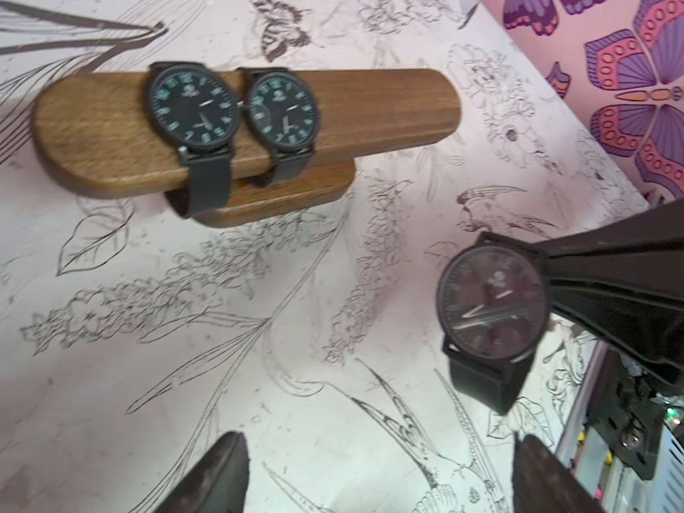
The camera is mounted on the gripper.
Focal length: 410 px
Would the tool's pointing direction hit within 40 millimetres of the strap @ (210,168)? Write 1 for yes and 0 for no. 0
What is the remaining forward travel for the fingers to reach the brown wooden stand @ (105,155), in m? 0.101 metres
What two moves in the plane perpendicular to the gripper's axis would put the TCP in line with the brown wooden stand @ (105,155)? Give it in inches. 4.5 inches left / 1.4 inches up
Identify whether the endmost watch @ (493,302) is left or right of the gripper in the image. right
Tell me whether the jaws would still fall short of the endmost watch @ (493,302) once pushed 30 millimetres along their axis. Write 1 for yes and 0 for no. 1
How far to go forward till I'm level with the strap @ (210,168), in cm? 12.1 centimetres
